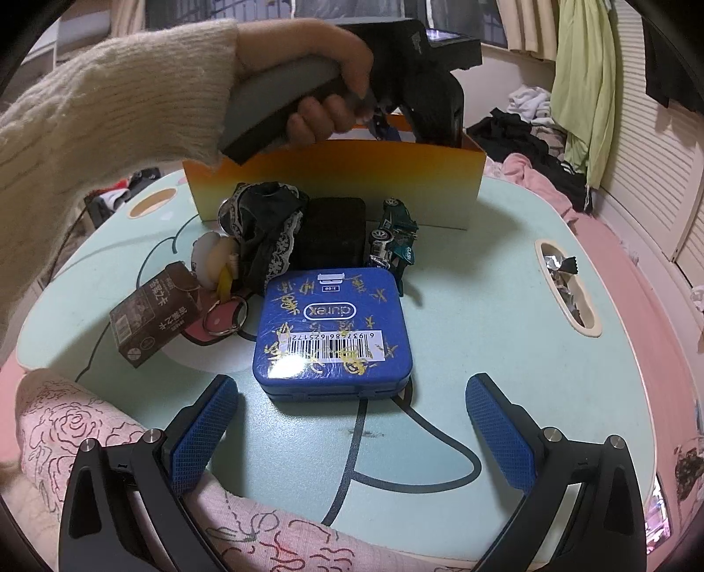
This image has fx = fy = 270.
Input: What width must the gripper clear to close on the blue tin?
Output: 6.4 cm
